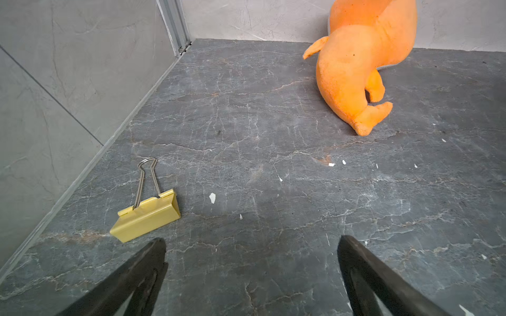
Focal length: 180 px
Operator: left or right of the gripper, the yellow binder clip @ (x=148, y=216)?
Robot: left
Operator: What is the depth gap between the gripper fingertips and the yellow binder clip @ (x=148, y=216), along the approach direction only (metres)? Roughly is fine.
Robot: roughly 0.05 metres
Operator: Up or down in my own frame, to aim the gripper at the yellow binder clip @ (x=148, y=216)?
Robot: down
